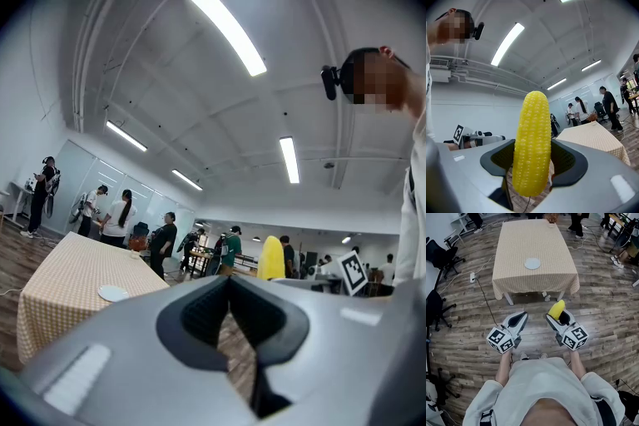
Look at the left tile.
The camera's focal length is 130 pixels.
Pixel (230,165) has a depth from the camera of 4.02 m.
Pixel (210,140) has a depth from the camera of 3.23 m.
The z-distance from the camera to pixel (305,143) is 2.22 m.
Pixel (110,182) appears at a camera distance of 3.23 m.
Pixel (110,182) lies at a distance from pixel (230,165) of about 3.84 m.
The distance from pixel (240,136) to pixel (305,143) is 1.58 m.
